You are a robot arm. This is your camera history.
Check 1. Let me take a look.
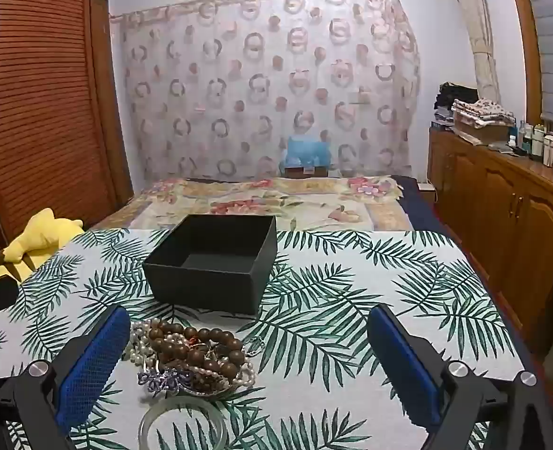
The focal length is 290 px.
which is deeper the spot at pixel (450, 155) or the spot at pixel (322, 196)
spot at pixel (450, 155)
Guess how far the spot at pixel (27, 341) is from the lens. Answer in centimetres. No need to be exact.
24
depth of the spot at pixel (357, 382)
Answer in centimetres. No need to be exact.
22
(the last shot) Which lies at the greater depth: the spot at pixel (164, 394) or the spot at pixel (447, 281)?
spot at pixel (447, 281)
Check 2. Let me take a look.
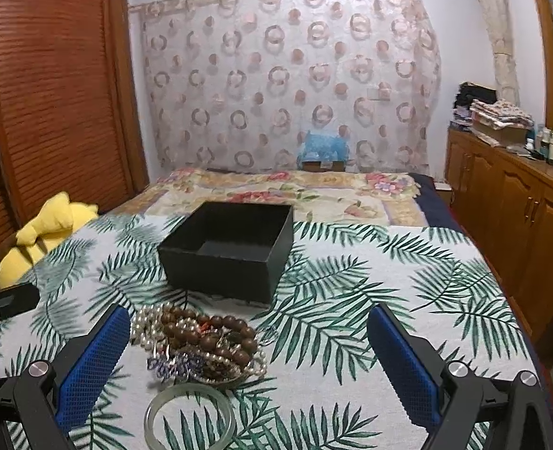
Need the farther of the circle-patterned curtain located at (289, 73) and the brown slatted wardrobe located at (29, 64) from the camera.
circle-patterned curtain
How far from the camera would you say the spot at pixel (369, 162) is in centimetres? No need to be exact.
210
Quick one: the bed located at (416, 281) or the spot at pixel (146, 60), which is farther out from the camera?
spot at pixel (146, 60)
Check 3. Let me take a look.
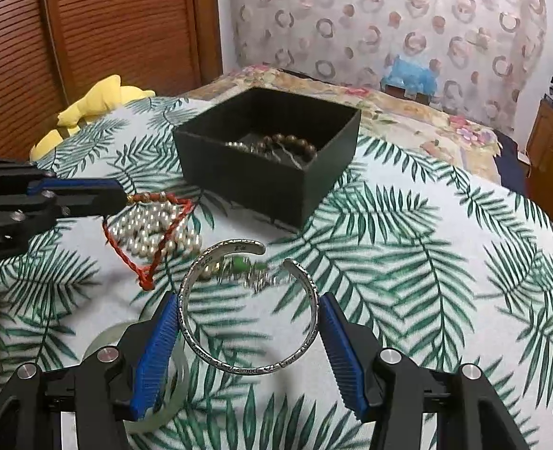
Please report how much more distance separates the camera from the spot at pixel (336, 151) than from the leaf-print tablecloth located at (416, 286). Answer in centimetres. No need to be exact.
4
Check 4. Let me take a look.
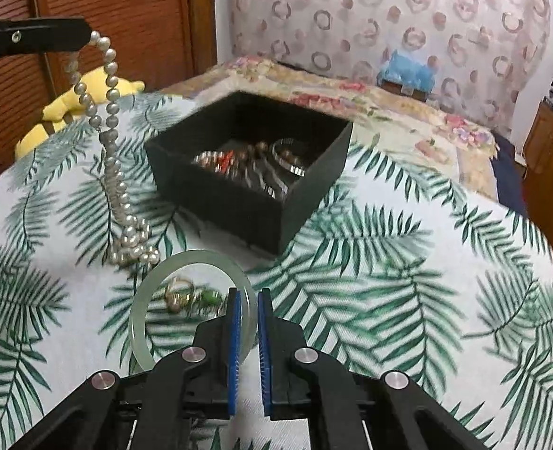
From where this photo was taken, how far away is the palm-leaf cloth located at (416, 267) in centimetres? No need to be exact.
21
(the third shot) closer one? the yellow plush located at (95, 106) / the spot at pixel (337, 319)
spot at pixel (337, 319)
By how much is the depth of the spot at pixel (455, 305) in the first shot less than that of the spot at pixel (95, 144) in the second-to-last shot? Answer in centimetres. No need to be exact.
7
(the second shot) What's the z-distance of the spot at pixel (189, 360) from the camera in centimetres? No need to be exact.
21
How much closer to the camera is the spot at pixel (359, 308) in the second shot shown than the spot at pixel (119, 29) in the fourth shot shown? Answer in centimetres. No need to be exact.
52
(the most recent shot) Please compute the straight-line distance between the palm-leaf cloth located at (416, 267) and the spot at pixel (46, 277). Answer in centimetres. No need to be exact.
30
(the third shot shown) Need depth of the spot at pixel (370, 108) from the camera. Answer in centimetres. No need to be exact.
115
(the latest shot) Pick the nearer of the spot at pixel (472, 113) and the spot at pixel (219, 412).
spot at pixel (219, 412)
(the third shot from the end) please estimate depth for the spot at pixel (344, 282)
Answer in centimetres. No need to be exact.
32
